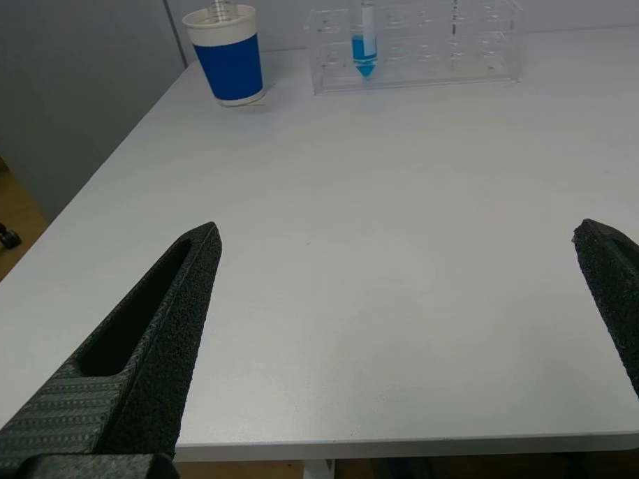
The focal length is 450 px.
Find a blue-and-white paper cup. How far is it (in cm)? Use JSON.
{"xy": [224, 39], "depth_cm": 46.3}
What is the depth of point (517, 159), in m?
0.387
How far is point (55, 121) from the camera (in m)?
0.826
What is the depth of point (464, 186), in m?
0.363
